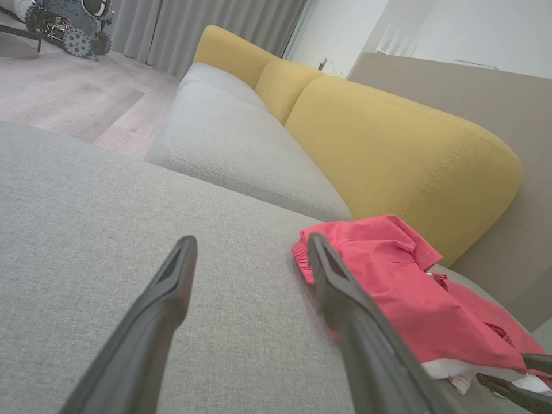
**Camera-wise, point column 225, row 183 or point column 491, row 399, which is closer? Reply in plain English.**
The nearer to the camera, of point column 225, row 183 and point column 491, row 399, is point column 491, row 399.

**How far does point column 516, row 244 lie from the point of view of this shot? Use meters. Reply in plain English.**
From the lens, point column 516, row 244 is about 0.763 m away.

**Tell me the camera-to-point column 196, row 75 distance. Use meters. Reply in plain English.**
The z-distance from the camera to point column 196, row 75 is 1.742 m.

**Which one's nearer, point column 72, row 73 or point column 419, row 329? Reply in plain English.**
Between point column 419, row 329 and point column 72, row 73, the nearer to the camera turns out to be point column 419, row 329.

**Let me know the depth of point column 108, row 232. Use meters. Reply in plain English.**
The range from the camera to point column 108, row 232 is 0.251 m.

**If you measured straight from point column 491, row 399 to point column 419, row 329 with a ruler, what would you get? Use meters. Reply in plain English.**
A string stretched from point column 491, row 399 to point column 419, row 329 would measure 0.156 m.

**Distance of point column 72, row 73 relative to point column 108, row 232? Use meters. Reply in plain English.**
As the crow flies, point column 108, row 232 to point column 72, row 73 is 2.080 m.

